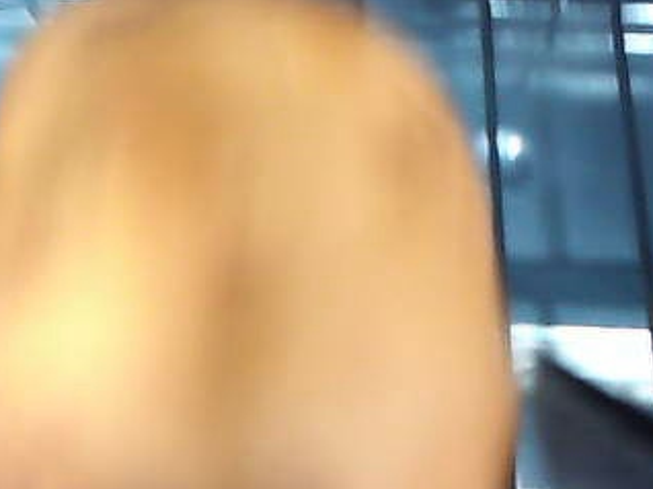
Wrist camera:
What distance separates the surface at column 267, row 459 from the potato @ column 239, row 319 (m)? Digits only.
0.012
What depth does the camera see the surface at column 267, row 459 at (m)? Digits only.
0.080
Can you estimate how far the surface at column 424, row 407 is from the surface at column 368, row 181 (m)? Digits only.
0.022
